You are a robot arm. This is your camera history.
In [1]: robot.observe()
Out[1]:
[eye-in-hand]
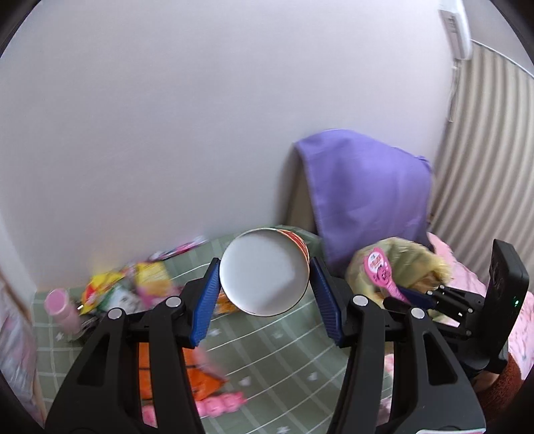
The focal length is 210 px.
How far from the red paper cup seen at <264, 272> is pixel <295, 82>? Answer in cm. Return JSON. {"result_cm": 35.1}
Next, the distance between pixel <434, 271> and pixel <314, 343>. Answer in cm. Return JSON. {"result_cm": 28.1}
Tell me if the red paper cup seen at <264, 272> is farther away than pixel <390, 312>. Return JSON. {"result": true}
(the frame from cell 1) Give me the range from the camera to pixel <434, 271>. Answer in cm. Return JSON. {"result_cm": 29.9}
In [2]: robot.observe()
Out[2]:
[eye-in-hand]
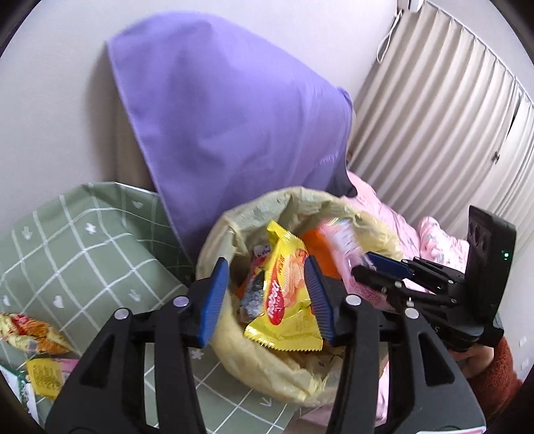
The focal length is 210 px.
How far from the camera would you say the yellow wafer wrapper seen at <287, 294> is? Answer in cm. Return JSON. {"result_cm": 17.0}
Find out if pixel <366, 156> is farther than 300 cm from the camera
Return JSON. {"result": false}
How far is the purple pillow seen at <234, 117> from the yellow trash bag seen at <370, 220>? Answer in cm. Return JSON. {"result_cm": 20.9}
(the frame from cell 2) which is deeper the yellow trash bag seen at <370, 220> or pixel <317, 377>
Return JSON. {"result": "yellow trash bag seen at <370, 220>"}
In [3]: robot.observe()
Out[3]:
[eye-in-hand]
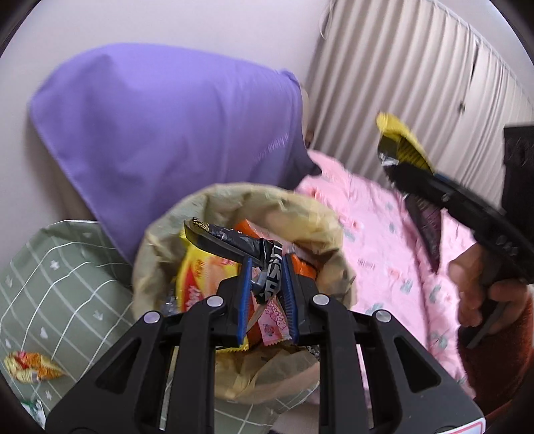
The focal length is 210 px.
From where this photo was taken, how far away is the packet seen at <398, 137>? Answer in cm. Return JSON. {"result_cm": 10.0}
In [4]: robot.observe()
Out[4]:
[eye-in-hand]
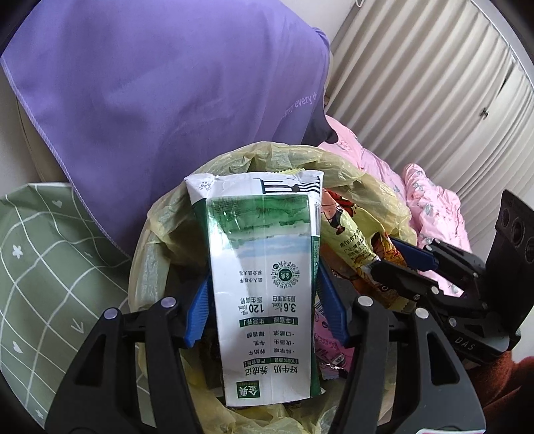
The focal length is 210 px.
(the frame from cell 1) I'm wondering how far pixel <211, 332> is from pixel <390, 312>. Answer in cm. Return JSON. {"result_cm": 29.8}
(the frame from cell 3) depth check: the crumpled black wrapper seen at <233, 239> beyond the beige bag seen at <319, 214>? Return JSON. {"result": false}
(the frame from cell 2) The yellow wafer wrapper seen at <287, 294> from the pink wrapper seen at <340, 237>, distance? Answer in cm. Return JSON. {"result_cm": 9.4}
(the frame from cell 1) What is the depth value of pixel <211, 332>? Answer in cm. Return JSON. {"result_cm": 28.4}
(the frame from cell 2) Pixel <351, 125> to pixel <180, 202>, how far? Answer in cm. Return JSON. {"result_cm": 93.8}
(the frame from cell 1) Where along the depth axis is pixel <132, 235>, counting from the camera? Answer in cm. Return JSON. {"result_cm": 29.6}
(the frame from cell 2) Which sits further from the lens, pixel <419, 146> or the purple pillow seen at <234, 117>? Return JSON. {"result": "pixel <419, 146>"}
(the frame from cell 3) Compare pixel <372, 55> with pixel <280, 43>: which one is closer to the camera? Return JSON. {"result": "pixel <280, 43>"}
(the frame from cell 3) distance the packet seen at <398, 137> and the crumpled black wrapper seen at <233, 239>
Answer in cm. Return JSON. {"result_cm": 12.4}
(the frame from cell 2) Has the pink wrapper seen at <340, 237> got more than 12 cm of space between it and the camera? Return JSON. {"result": true}
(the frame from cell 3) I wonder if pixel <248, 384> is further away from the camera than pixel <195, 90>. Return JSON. {"result": false}
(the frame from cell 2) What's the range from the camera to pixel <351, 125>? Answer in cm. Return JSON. {"result_cm": 88.2}
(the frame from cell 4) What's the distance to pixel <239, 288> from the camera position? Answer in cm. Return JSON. {"result_cm": 9.3}
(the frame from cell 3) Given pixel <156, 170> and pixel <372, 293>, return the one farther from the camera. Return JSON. {"result": "pixel <372, 293>"}
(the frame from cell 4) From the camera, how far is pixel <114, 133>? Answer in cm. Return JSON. {"result_cm": 11.2}
